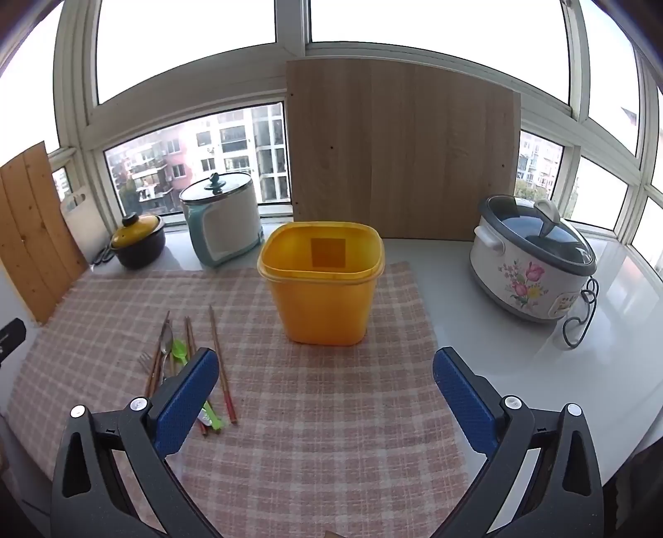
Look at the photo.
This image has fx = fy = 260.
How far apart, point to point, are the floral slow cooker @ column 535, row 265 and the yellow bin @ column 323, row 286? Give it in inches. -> Around 12.6 inches
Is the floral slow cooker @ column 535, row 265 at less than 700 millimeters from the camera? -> Yes
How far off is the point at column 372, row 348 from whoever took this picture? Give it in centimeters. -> Around 35.0 centimeters
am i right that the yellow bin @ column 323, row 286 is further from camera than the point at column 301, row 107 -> No
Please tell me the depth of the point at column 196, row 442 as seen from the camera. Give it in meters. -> Around 0.234 meters
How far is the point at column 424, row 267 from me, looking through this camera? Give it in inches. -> Around 19.3 inches
